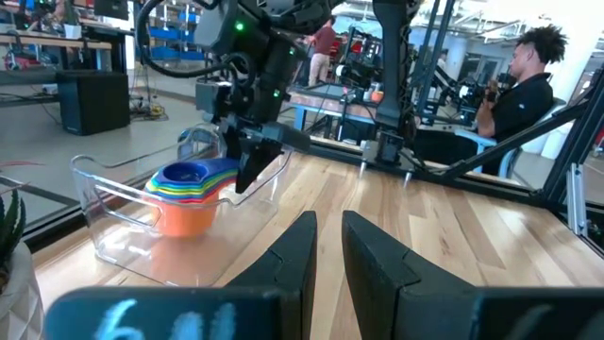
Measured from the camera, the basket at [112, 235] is fifteen inches away.
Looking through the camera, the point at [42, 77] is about one hundred ten inches away.
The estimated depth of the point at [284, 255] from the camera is three inches.
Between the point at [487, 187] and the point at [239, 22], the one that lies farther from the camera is the point at [487, 187].
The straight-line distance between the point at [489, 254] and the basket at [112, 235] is twenty-one inches.
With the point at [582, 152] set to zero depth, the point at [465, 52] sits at one hundred twenty-one inches.
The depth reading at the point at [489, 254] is eighteen inches.
